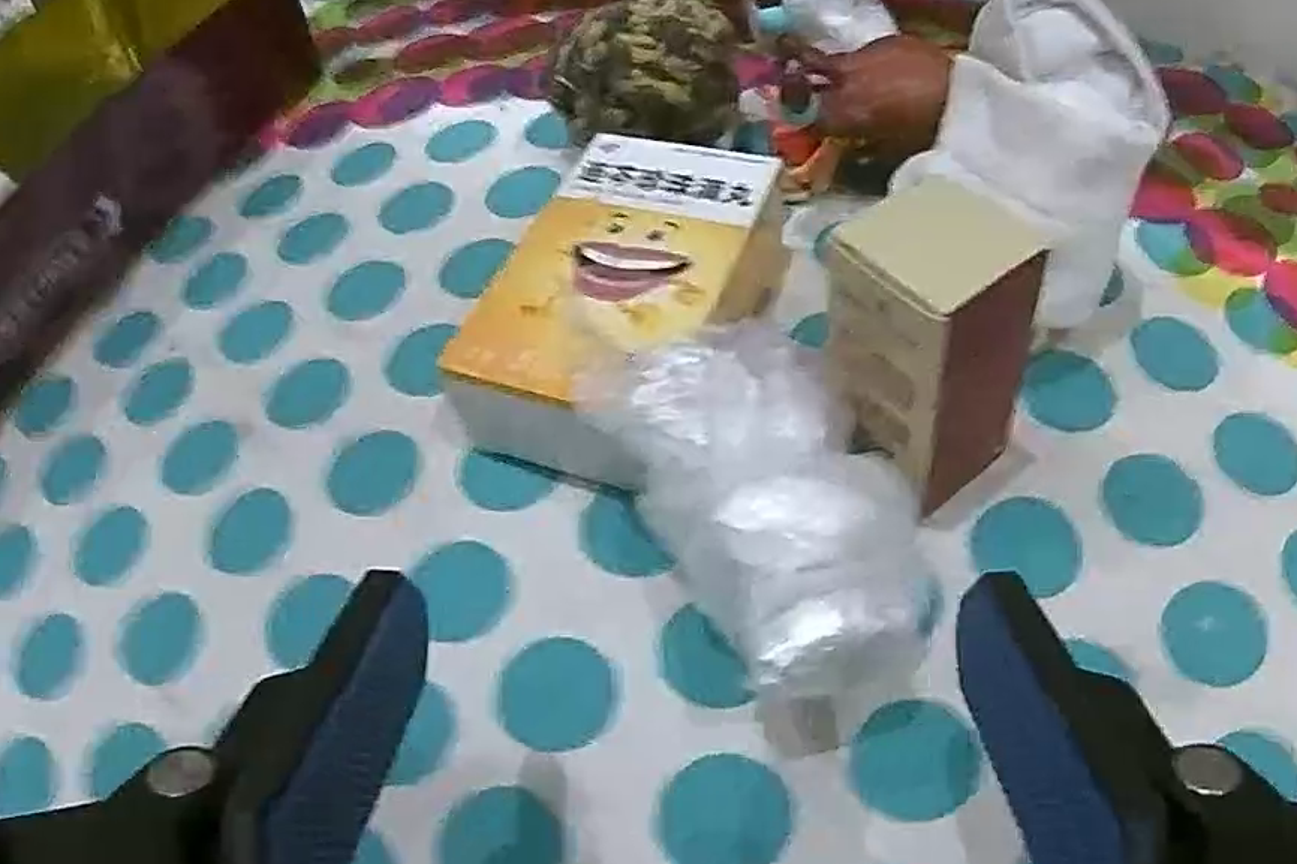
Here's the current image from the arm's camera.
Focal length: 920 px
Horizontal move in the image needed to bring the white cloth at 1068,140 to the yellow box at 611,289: left.
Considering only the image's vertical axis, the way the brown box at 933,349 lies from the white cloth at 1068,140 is down.
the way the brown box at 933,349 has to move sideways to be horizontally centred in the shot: left.
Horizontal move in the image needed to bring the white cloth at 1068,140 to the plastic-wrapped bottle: left.
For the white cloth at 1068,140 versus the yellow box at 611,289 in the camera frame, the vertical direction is up.
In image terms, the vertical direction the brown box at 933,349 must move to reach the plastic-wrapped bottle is down.
